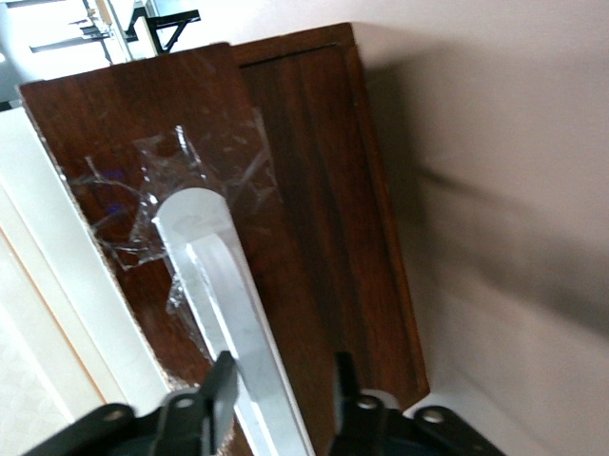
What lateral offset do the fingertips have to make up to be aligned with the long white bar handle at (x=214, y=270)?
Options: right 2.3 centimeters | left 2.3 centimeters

left 2.3 centimeters

